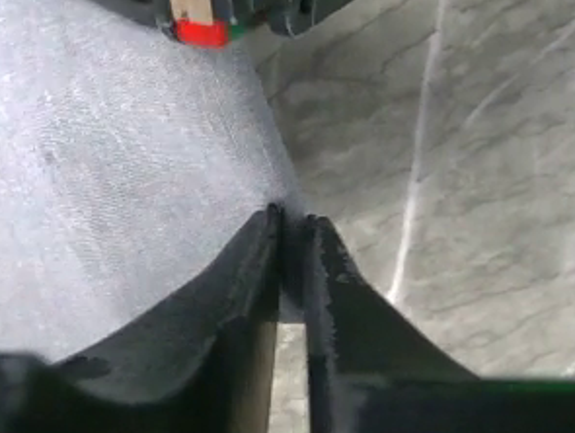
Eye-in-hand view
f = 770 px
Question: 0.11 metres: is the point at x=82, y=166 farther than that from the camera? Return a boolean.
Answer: True

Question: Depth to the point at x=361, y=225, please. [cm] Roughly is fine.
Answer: 22 centimetres

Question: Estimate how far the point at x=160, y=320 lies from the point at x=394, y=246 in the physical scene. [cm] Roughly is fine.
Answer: 14 centimetres

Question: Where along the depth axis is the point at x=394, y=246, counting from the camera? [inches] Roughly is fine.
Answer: 9 inches

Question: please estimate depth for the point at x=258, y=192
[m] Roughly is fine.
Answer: 0.18 metres

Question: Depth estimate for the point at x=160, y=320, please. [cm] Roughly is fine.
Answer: 9 centimetres

